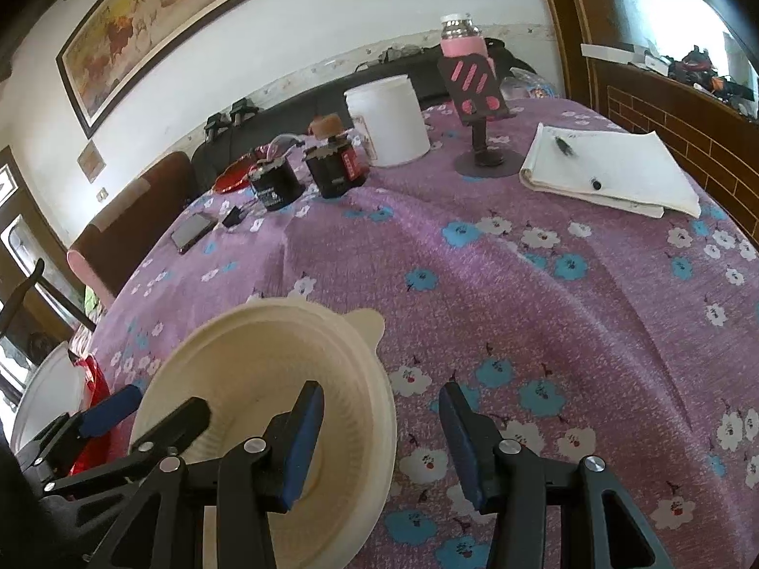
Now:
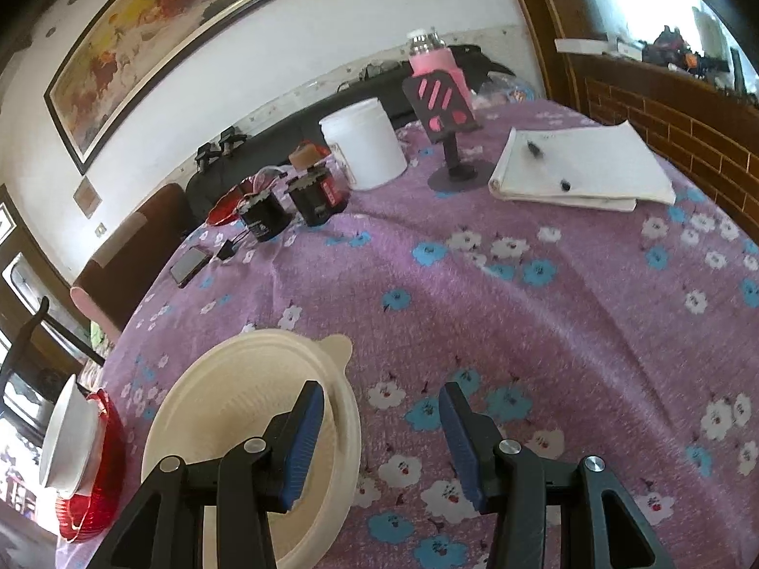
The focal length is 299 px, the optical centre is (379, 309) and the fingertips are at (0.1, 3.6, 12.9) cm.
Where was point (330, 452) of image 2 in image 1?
[357, 438]
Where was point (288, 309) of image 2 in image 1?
[300, 280]
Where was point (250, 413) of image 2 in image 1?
[259, 387]
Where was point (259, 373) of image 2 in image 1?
[269, 346]
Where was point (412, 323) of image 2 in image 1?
[439, 305]
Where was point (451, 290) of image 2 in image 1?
[484, 274]
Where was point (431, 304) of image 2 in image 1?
[460, 287]
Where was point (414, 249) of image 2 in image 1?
[444, 228]
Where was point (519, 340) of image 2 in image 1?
[557, 332]
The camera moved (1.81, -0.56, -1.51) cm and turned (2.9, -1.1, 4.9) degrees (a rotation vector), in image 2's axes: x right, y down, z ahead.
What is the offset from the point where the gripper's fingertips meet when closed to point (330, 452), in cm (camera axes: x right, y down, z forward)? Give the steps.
Match in image 1: (357, 438)
Lens distortion: too large to triangulate
Depth by eye ≈ 12.6 cm
Right of the camera ≈ -2.3 cm
Down from the camera ≈ 6.6 cm
From the fingertips = (right, down, depth) - fingertips = (-2.3, 6.6, 12.6) - (0.1, 3.6, 12.9) = (-2.4, 3.0, -0.3) cm
Between the fingers? no
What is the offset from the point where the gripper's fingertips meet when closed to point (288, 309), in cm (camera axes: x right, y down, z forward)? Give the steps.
Match in image 1: (300, 280)
Lens distortion: small
Without the rotation = (300, 280) rotated by (-2.9, 1.1, -4.9) degrees = (305, 302)
Parallax in x = 305 - 288 = 17 px
Pixels from centre = 305 - 379 = -74 px
Depth = (focal length · move right - pixels from centre · move ahead) / parallax = (299 · 1.81 - (-74) · (-1.51)) / 17 = (541.19 - 111.74) / 17 = 429.45 / 17 = 25.3 cm
Right of the camera ≈ -7.9 cm
Down from the camera ≈ 0.0 cm
From the fingertips = (right, down, depth) - fingertips = (-7.9, 0.0, 25.3) - (0.1, 3.6, 12.9) = (-8.0, -3.6, 12.4) cm
Between the fingers? no
